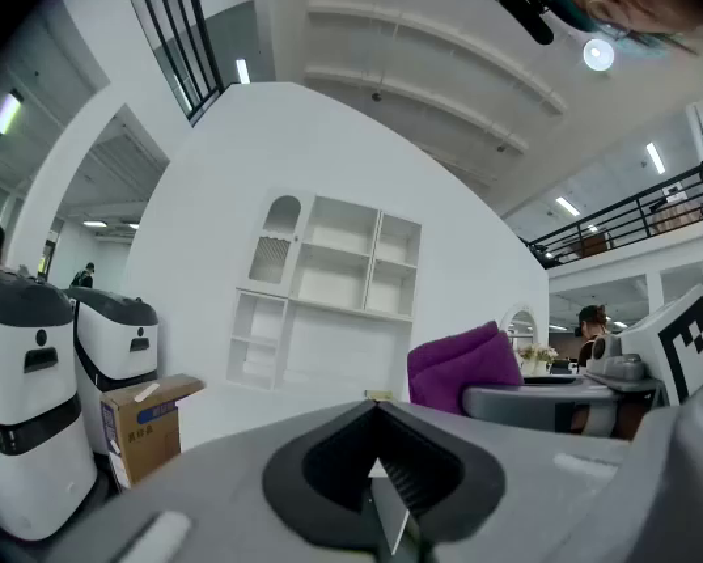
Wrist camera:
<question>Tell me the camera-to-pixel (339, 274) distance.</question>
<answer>About 4.4ft.</answer>
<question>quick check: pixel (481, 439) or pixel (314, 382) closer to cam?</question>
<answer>Pixel (481, 439).</answer>
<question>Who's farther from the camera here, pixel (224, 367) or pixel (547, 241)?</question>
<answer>Pixel (547, 241).</answer>
